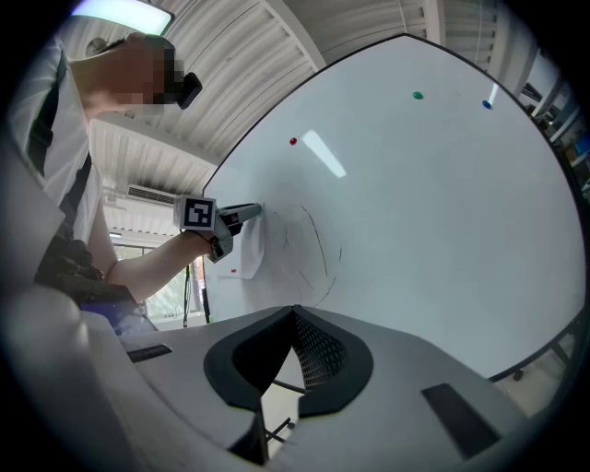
Operator: Please tell me whether the spot at (418, 181) or the spot at (182, 184) is farther from the camera.
Robot: the spot at (182, 184)
Operator: In three-dimensional space, how far apart are the spot at (371, 227) and the spot at (207, 207) in metres? A rough figure will do.
Robot: 0.29 meters
Operator: What's the depth to the spot at (300, 260) in metres? A rough figure will do.
Robot: 0.28 meters
Operator: Camera-to-spot at (406, 134) range in metres? A rough figure will do.
Robot: 0.18 meters
Operator: I need to know: is the spot at (287, 227) nearer the camera than the spot at (371, 227) is? (yes/no)
Robot: no
